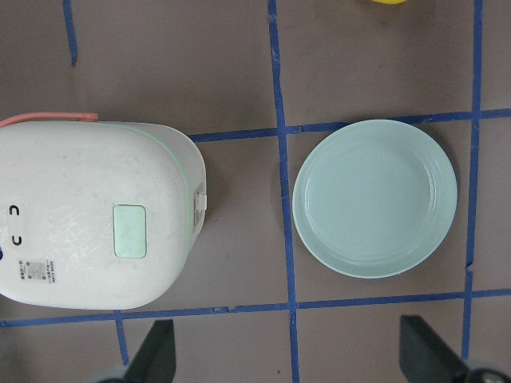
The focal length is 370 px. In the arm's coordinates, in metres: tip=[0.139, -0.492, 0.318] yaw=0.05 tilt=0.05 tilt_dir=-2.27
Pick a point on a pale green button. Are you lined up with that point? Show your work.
Pale green button: at (130, 245)
Going straight down, the gripper lands at: (274, 199)
Gap right in the picture ≈ -0.119 m
Gap up in the picture ≈ -0.004 m
Picture right, in the arm's axes = (cos(yaw), sin(yaw)) = (cos(0.05), sin(0.05)) = (0.999, 0.050)
Picture up, in the arm's axes = (-sin(yaw), cos(yaw)) = (-0.050, 0.999)
Move = gap right × picture right + gap up × picture up = -0.119 × (0.999, 0.050) + (-0.004) × (-0.050, 0.999) = (-0.119, -0.010) m
New position = tip + move = (0.139, -0.492) + (-0.119, -0.010) = (0.020, -0.502) m
Length of the move = √((-0.119)² + (-0.010)²) = 0.119 m
Lined up (within 0.02 m)? 0.119 ≥ 0.02, so no
